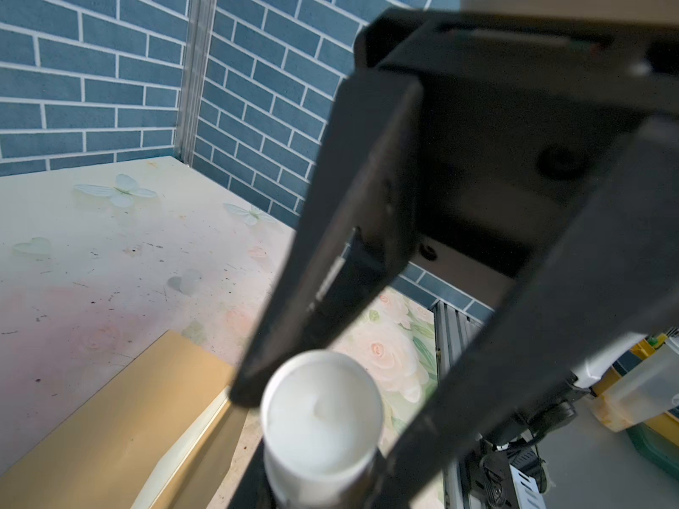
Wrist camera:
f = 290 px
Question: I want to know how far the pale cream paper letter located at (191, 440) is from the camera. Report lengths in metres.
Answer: about 0.237 meters

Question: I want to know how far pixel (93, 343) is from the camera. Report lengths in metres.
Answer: about 0.265 meters

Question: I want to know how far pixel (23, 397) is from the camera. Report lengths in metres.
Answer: about 0.206 meters

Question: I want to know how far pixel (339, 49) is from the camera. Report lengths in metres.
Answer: about 0.577 meters

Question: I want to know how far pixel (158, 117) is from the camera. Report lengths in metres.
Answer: about 0.623 meters

